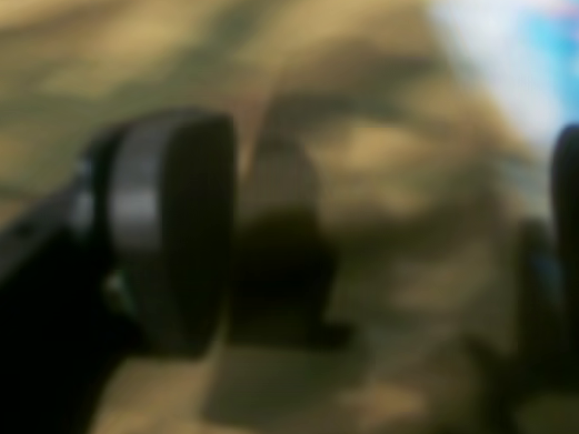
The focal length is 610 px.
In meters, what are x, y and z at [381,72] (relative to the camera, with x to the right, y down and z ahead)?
(0.023, -0.036, 0.146)

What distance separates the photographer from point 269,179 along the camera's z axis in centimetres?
15.2

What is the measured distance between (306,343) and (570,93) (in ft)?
0.288

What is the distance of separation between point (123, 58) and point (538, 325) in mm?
122

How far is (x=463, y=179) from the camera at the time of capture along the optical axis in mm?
142

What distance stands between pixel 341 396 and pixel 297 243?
3.8 centimetres

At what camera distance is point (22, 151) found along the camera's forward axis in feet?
0.538

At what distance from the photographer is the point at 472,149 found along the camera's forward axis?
0.142 metres

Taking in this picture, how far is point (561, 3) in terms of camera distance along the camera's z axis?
13.7cm

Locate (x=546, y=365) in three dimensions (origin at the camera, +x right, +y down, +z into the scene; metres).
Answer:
(0.060, 0.035, 0.138)

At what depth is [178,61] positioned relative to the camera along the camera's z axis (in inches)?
6.20

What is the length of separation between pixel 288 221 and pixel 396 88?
0.138 ft

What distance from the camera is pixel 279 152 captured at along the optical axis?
152 millimetres

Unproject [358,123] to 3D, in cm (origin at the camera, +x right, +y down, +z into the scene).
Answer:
(1.7, -2.3, 14.8)

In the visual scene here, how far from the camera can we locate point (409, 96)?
145 millimetres

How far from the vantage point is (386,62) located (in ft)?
0.480

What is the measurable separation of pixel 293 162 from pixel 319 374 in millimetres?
52
